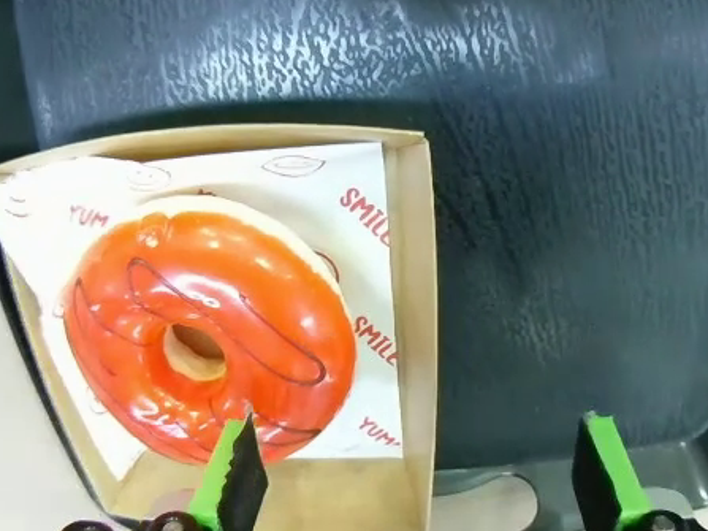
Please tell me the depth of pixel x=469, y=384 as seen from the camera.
201 millimeters
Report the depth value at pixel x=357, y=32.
156 millimeters
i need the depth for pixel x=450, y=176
171 millimeters
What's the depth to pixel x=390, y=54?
158 millimeters
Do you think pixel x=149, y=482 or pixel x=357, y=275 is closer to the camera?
pixel x=357, y=275
